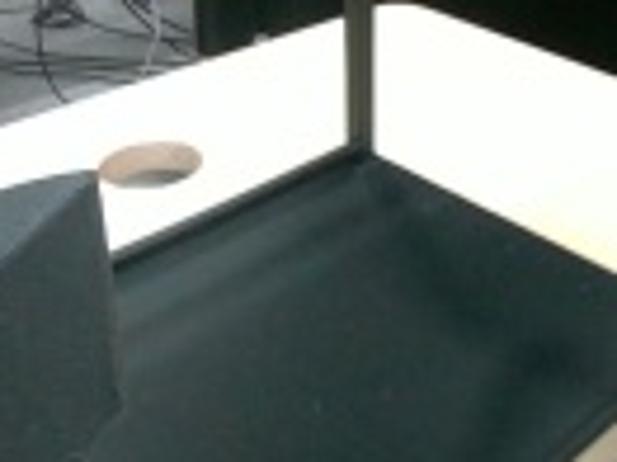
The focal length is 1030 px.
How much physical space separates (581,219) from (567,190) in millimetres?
24

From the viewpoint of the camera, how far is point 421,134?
508 mm

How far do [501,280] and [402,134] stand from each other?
14.7 centimetres

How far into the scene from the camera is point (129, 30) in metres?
2.17

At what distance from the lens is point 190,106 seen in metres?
0.55

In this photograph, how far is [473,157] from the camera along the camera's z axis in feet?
1.59

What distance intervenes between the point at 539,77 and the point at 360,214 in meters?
0.19

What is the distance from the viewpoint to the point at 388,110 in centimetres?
53.0

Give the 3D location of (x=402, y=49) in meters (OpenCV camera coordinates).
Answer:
(0.055, -0.106, 0.594)

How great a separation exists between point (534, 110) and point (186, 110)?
179 mm

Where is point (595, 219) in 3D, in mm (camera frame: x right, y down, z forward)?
(125, -5, 435)

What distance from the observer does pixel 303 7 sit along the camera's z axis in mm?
1288

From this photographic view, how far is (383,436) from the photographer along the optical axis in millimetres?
321

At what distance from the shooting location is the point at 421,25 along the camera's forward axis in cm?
62.7

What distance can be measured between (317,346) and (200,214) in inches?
3.49

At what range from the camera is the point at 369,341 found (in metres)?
0.36

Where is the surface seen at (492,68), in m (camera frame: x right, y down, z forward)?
(0.104, -0.092, 0.569)
